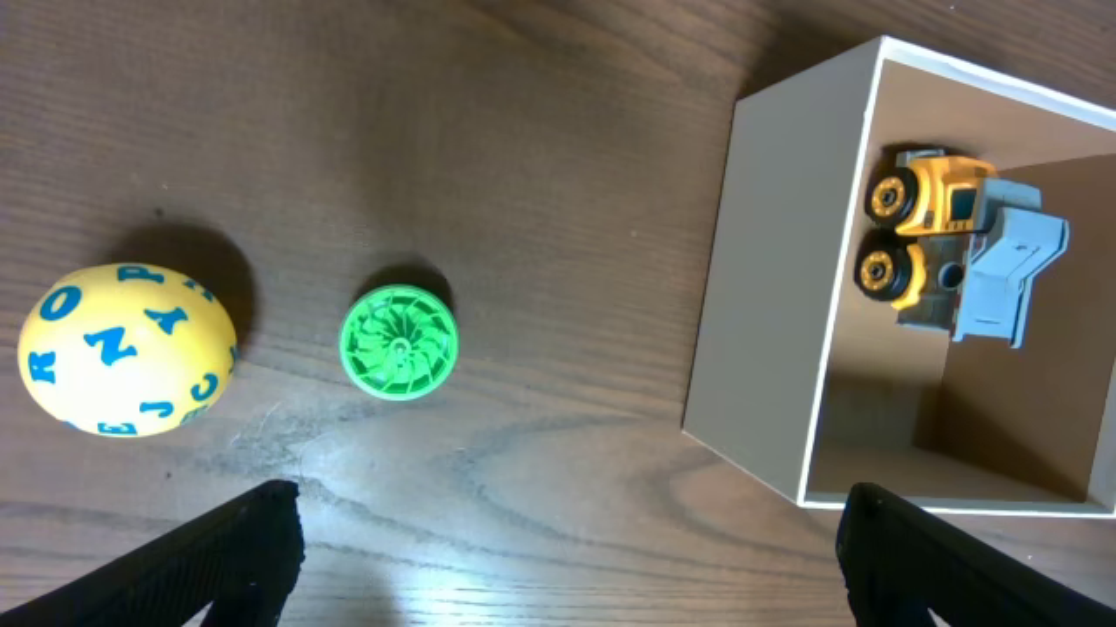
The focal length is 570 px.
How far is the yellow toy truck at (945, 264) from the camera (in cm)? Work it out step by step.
Physical size ~ 9.0 cm
Endpoints: (916, 326), (992, 167)
Size in the image = sqrt((992 - 916)**2 + (326 - 167)**2) = 176 px
Distance from the camera = focal length * physical size / size in the image = 570 * 9.0 / 176 = 29.1 cm
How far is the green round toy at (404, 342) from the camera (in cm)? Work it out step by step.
Physical size ~ 5.1 cm
Endpoints: (339, 342), (457, 342)
Size in the image = 457 - 339 = 118 px
Distance from the camera = focal length * physical size / size in the image = 570 * 5.1 / 118 = 24.6 cm
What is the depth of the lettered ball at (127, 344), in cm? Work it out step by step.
Physical size ~ 6.2 cm
Endpoints: (127, 263), (127, 436)
Size in the image = 436 - 263 = 173 px
Distance from the camera = focal length * physical size / size in the image = 570 * 6.2 / 173 = 20.4 cm
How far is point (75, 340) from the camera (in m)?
0.185
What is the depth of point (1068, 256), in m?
0.301
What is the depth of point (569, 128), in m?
0.288
